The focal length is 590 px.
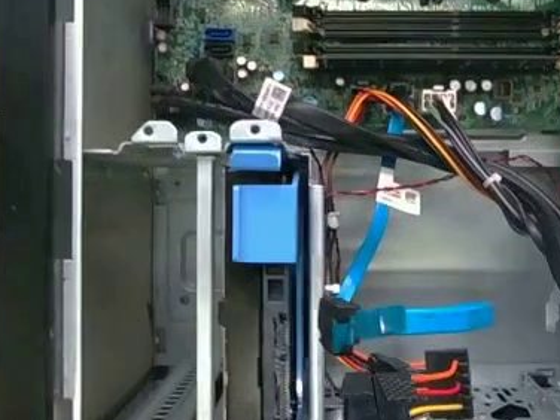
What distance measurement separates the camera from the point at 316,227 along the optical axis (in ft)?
0.697

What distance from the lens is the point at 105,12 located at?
26.6 centimetres

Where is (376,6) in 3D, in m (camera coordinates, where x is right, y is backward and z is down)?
(0.056, -0.333, -0.118)

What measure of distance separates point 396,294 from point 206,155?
0.192 metres

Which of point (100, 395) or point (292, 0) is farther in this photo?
point (292, 0)

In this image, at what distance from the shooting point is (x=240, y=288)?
0.683 feet

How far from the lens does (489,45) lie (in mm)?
318

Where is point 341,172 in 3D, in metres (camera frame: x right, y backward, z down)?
(0.037, -0.351, -0.023)

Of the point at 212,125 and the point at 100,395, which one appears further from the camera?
the point at 212,125

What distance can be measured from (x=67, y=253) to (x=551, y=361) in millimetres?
288

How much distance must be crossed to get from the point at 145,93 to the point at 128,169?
0.045m

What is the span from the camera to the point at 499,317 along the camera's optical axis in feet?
1.151

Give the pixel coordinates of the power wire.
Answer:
[437,373]

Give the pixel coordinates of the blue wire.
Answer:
(422, 319)

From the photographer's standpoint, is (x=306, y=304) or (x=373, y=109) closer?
(x=306, y=304)

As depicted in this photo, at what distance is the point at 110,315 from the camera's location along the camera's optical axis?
285 millimetres

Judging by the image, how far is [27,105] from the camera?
0.624ft

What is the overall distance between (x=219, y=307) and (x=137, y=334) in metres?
0.134

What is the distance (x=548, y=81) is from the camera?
12.84 inches
